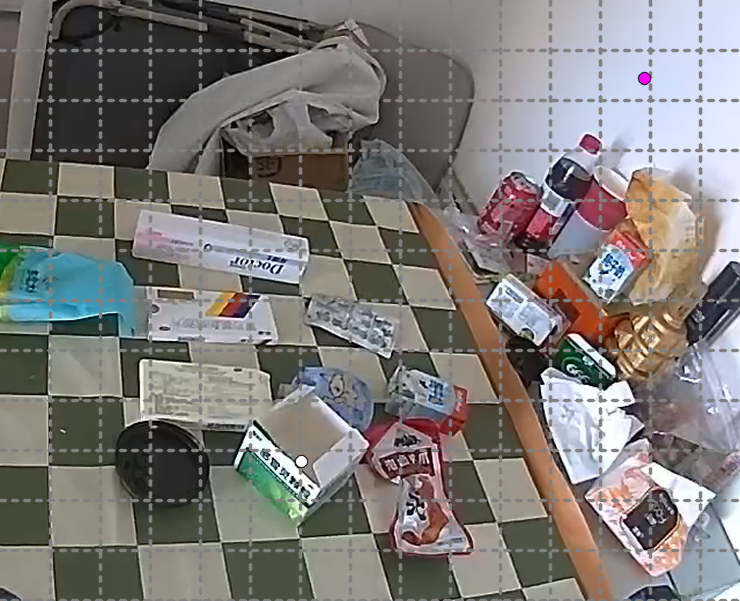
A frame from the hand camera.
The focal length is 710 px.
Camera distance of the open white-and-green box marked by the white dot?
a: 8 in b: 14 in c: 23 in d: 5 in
c: 23 in

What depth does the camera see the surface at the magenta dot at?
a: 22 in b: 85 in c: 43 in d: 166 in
c: 43 in

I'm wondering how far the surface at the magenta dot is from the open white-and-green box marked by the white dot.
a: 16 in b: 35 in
b: 35 in

